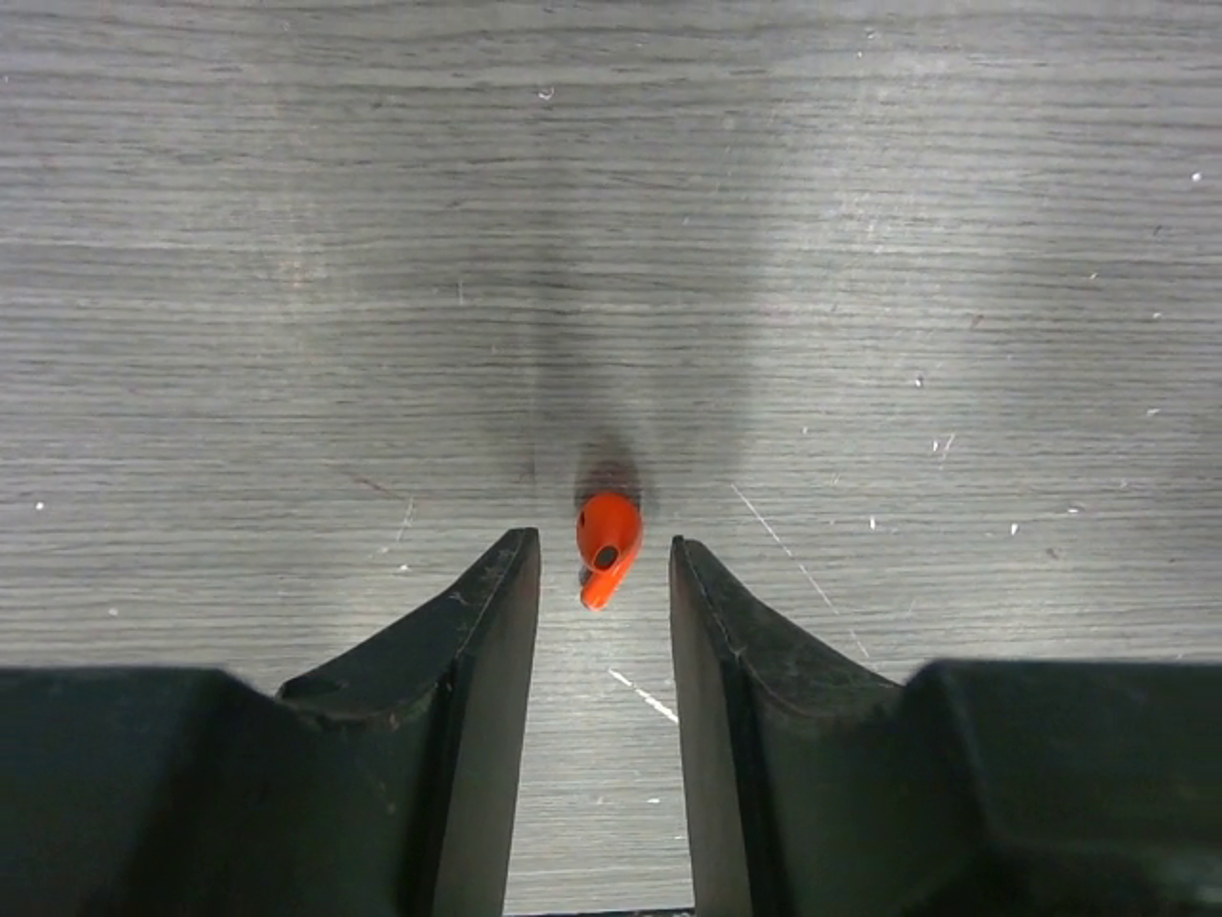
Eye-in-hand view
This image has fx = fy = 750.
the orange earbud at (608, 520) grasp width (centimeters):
1.2
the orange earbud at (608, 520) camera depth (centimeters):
15.1
